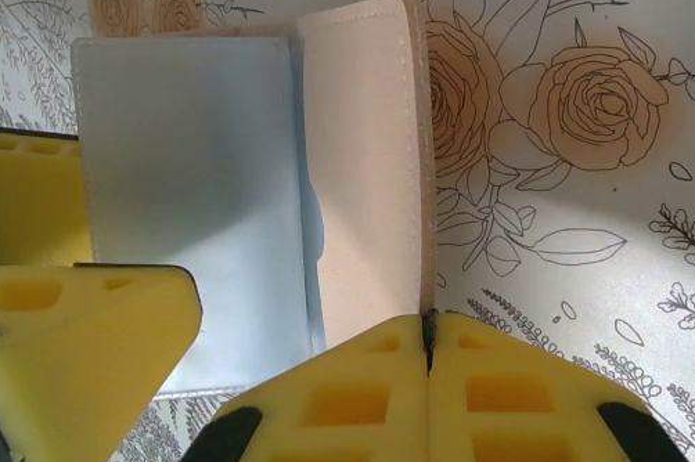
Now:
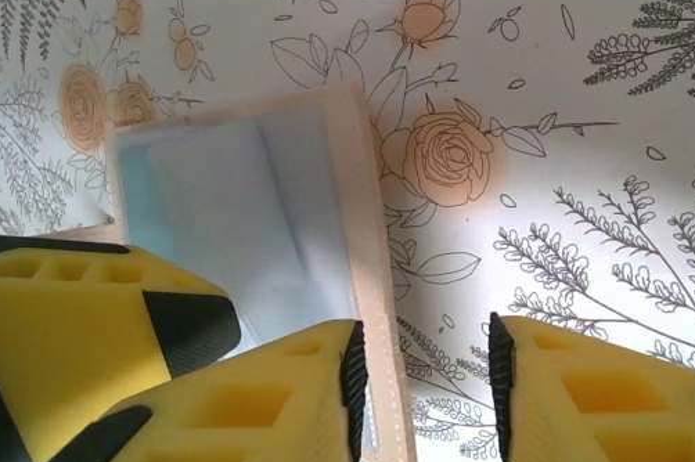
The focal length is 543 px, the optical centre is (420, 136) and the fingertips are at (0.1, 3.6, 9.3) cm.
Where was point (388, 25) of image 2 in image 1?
out of view
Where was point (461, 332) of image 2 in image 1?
[585, 326]
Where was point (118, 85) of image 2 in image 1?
out of view
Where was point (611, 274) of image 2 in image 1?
out of view
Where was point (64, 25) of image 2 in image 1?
out of view
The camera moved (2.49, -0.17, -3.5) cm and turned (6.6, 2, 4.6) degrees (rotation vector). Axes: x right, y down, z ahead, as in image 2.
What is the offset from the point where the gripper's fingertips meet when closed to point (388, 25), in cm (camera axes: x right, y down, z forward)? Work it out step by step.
In image 1: out of view, so can't triangulate
Depth ~ 15.3 cm
Right of the camera = (x - centre x) * depth / focal length = (388 - 420) * 15.3 / 543 = -0.9 cm
Down from the camera = (y - centre y) * depth / focal length = (25 - 136) * 15.3 / 543 = -3.1 cm
From the fingertips = (right, down, depth) - fingertips = (-0.9, -3.1, 15.3) - (0.1, 3.6, 9.3) = (-1.0, -6.7, 6.0) cm
Between the fingers? no
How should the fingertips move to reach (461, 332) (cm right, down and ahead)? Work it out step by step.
In image 1: (585, 326)
Lens distortion: small
With the camera's turn undone = (585, 326) rotated by (-6.6, -2, -4.6) degrees = (589, 383)
Shift in x = 589 - 461 = 128 px
Pixels from centre = 589 - 420 = 169 px
Depth = (focal length * move right - pixels from centre * move ahead) / shift = (543 * 2.49 - 169 * (-3.5)) / 128 = (1352.07 - (-591.5)) / 128 = 1943.57 / 128 = 15.2 cm
Right of the camera = (x - centre x) * depth / focal length = (461 - 420) * 15.2 / 543 = 1.1 cm
Down from the camera = (y - centre y) * depth / focal length = (332 - 136) * 15.2 / 543 = 5.5 cm
From the fingertips = (right, down, depth) - fingertips = (1.1, 5.5, 15.2) - (0.1, 3.6, 9.3) = (1.0, 1.9, 5.9) cm
Between the fingers? no
